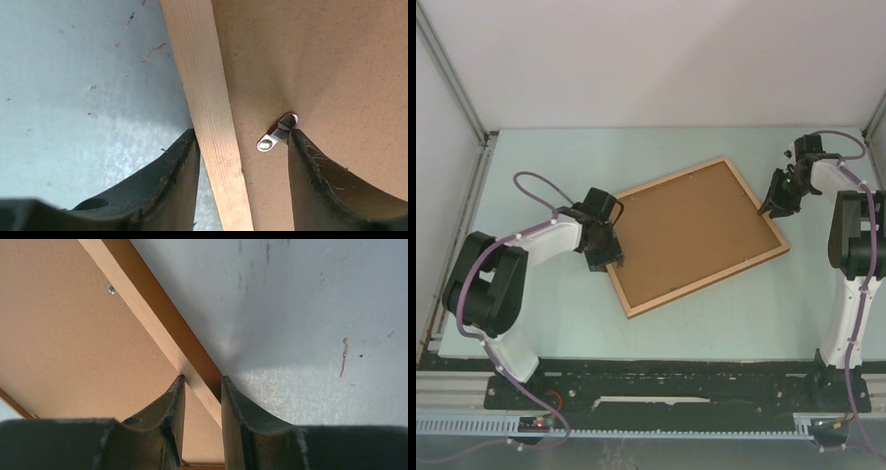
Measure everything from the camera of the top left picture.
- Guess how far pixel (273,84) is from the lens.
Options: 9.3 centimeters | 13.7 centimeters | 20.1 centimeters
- 13.7 centimeters
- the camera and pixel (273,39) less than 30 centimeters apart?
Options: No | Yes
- Yes
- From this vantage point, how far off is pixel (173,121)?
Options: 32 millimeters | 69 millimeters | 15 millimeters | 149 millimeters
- 149 millimeters
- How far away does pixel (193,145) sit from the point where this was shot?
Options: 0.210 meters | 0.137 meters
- 0.137 meters
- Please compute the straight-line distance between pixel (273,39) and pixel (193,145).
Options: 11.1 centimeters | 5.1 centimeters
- 5.1 centimeters
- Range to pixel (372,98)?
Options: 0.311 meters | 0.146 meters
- 0.146 meters
